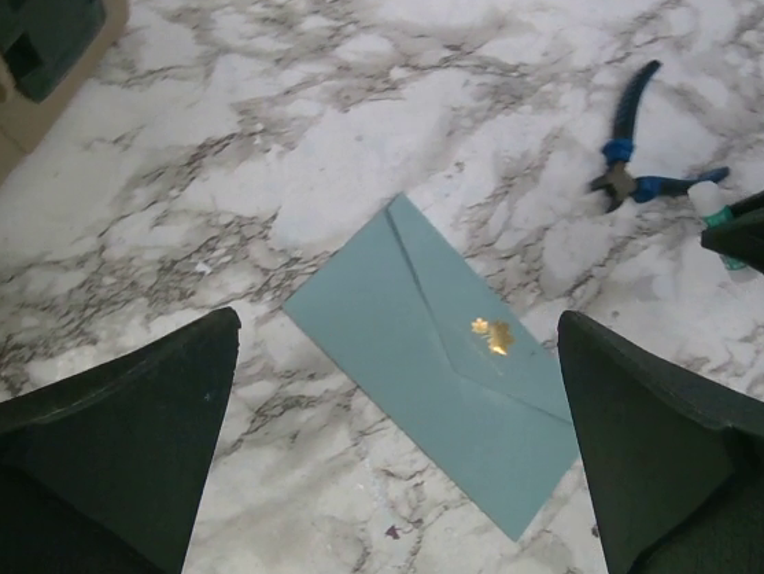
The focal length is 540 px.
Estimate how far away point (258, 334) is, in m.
0.320
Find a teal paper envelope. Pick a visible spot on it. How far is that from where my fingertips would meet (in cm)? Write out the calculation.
Where the fingertips would meet: pixel (397, 323), depth: about 14.9 cm
Teal paper envelope: pixel (397, 306), depth: about 35.3 cm
Ahead = object depth - fingertip depth = 35.3 - 14.9 = 20.4 cm
Right of the fingertips: about -0.9 cm
Down from the fingertips: about 1.5 cm
Total distance = sqrt(ahead^2 + right^2 + down^2) = sqrt(20.4^2 + (-0.9)^2 + 1.5^2) = 20.5 cm
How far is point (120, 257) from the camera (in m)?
0.300
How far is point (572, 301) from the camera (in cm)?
40.5
